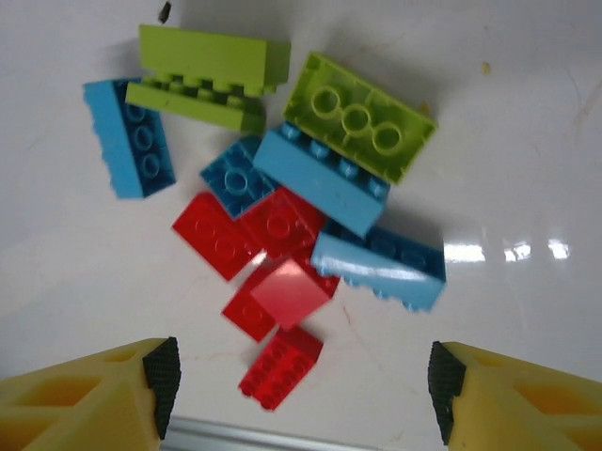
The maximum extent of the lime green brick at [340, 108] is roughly 6cm.
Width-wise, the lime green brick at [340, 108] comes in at 3cm.
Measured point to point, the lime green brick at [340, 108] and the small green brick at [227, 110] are 5cm apart.
